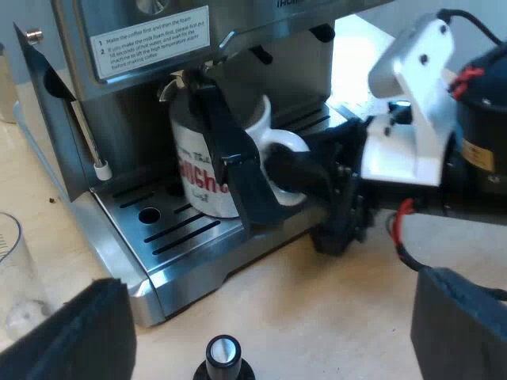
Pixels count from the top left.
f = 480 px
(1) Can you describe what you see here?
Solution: A white mug with red lettering sits on the drip tray of a steel coffee machine, with a black and white robot arm reaching in from the right and dark gripper fingers in the foreground.
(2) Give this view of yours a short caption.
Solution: Robot arm at a coffee machine
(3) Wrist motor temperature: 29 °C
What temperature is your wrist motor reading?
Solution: 29 °C
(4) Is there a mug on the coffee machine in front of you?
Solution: Yes, there is.
